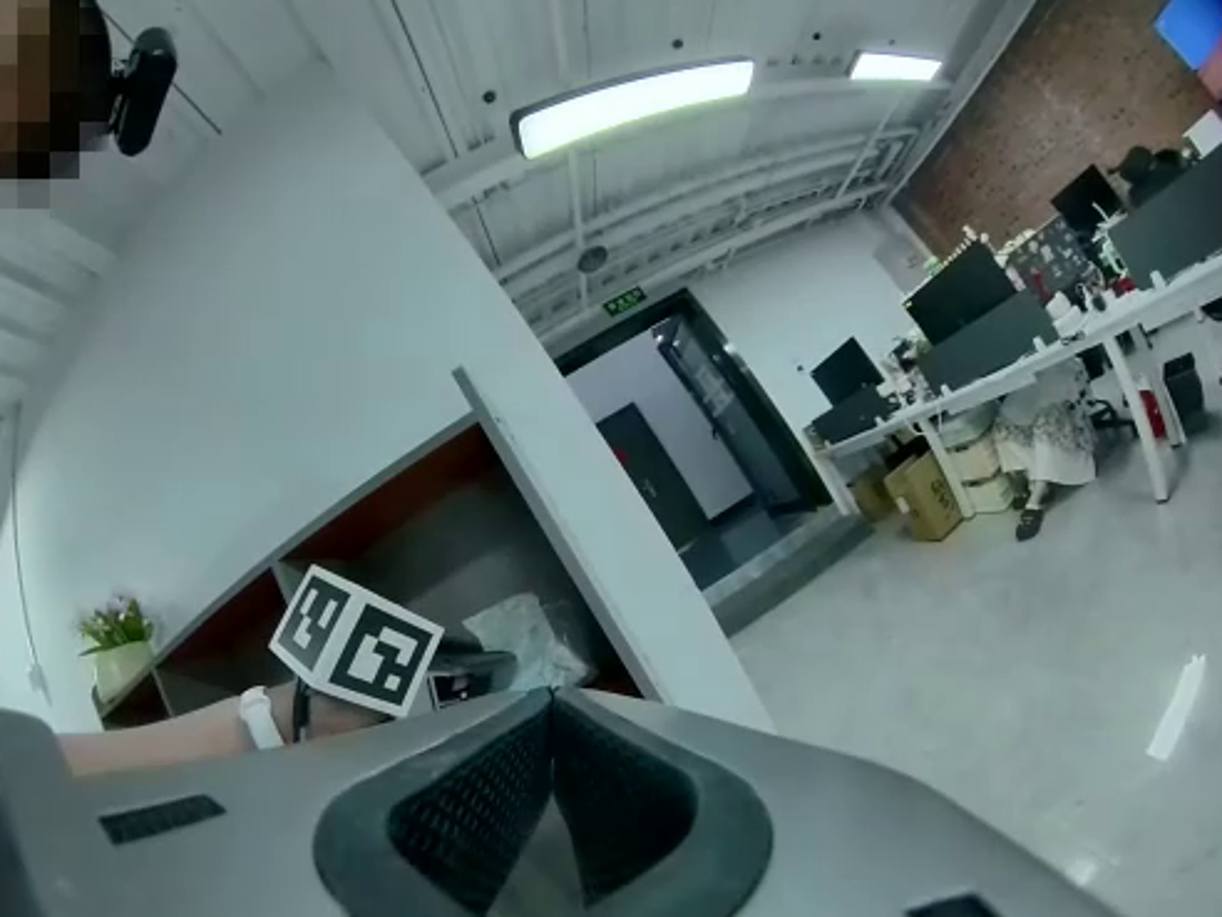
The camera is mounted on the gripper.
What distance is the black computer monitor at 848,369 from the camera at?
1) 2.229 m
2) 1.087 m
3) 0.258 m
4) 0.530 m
1) 2.229 m
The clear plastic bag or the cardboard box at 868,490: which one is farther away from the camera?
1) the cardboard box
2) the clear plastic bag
1) the cardboard box
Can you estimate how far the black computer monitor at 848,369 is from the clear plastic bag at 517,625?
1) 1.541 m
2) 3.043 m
2) 3.043 m
